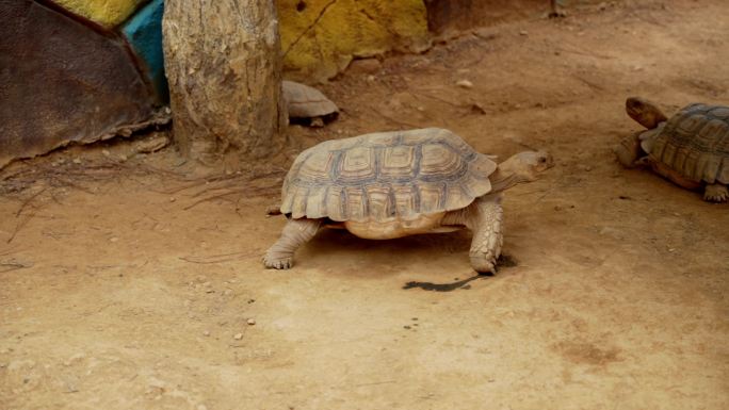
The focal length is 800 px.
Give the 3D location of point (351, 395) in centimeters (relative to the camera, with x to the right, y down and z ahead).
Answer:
(-6, 86, 363)

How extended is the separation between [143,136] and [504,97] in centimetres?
367

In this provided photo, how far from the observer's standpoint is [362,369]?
385cm

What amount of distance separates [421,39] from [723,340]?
234 inches

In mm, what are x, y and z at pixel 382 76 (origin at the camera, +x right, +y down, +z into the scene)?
(192, -1407, 8781)

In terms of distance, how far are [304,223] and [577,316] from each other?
5.99 feet

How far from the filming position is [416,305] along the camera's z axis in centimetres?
450

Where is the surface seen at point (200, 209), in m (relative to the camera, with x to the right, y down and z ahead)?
(-1.22, 0.03, 6.00)

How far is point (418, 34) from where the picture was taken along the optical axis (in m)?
9.20

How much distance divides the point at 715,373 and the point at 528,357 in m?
0.85

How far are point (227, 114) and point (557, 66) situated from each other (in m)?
4.23

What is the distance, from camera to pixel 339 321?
435 cm

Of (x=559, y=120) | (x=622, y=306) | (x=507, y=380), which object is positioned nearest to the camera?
(x=507, y=380)

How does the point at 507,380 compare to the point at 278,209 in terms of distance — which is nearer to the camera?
the point at 507,380

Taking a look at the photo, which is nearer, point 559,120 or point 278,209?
point 278,209

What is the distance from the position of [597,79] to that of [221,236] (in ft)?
16.3

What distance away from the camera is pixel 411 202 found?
4.94m

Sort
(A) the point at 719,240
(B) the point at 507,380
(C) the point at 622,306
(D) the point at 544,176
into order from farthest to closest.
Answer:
(D) the point at 544,176, (A) the point at 719,240, (C) the point at 622,306, (B) the point at 507,380

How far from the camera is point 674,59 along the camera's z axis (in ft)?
30.4

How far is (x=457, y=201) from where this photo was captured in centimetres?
494

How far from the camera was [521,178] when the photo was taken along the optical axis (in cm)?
525

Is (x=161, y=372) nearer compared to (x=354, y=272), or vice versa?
(x=161, y=372)

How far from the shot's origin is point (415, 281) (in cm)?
484
